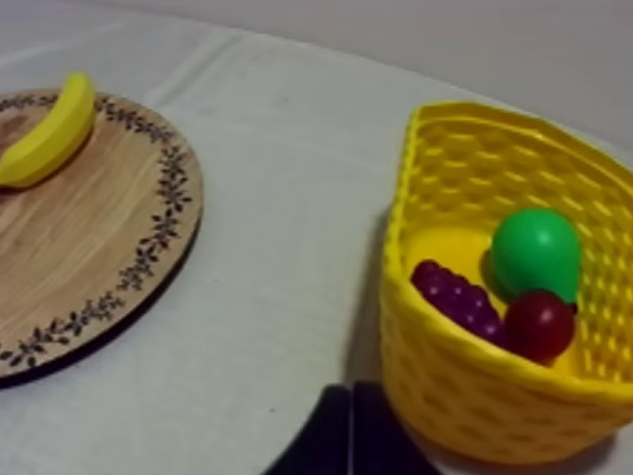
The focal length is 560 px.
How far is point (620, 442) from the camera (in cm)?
32.7
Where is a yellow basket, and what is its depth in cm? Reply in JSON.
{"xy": [514, 412], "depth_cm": 24.3}
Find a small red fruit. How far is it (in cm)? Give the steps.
Location: (541, 322)
Opposite edges: (507, 309), (572, 341)
Span in pixels = sqrt((572 - 507)^2 + (341 - 309)^2) = 72 px
Actual span: about 4.7 cm
Depth = focal length * actual span / span in pixels = 560 * 4.7 / 72 = 36.6 cm
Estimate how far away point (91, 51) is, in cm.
50.9
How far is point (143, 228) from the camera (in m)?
0.346
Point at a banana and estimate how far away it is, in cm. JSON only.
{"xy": [49, 143], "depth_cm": 35.3}
